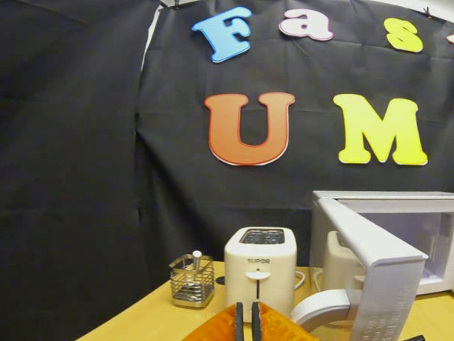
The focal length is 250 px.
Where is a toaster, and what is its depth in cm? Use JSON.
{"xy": [259, 266], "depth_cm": 38.0}
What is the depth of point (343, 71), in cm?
79.4
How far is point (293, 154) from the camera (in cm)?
81.8
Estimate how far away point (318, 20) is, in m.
0.789
